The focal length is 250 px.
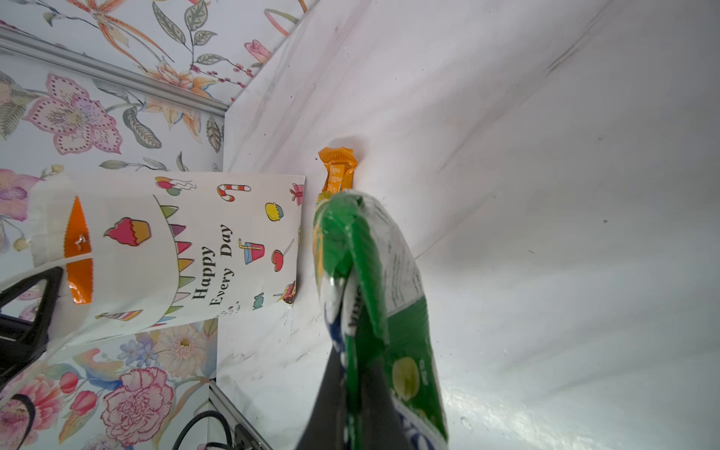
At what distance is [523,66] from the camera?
7.79 inches

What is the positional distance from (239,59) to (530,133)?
625 millimetres

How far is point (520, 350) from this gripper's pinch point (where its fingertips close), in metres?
0.163

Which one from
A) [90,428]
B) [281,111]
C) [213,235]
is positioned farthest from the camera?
[90,428]

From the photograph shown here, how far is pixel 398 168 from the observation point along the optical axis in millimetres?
279

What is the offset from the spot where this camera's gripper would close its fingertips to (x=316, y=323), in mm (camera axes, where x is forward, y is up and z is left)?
(275, -97, 53)

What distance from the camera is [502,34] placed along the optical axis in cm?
21.0

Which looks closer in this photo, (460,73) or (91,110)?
(460,73)

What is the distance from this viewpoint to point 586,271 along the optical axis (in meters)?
0.165

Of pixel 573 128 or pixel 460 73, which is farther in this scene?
pixel 460 73

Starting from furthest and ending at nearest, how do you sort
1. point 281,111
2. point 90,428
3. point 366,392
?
point 90,428
point 281,111
point 366,392

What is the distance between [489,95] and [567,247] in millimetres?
127

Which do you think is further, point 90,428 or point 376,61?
point 90,428

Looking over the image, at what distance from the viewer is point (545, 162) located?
0.606ft

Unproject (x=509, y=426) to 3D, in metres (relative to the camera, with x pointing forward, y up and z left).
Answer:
(0.191, -0.150, -0.120)

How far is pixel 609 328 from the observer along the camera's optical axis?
15.7 cm

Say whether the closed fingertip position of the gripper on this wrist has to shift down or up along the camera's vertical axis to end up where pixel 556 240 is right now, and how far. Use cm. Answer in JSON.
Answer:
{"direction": "up", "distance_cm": 3.4}

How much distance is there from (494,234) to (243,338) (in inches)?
21.51

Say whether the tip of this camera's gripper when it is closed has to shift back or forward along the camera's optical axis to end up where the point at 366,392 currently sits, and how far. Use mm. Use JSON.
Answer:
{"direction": "back", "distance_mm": 25}

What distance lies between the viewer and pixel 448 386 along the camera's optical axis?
0.741 feet

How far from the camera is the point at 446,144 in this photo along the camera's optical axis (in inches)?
9.46

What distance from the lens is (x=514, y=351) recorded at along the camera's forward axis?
7.53 inches

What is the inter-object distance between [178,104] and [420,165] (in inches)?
29.53

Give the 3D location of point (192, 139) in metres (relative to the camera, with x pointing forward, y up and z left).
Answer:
(0.725, 0.205, 0.457)

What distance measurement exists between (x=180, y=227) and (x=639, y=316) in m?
0.360

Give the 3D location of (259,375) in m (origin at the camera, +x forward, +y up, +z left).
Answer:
(0.487, -0.288, 0.178)

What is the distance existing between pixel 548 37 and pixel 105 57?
837 millimetres
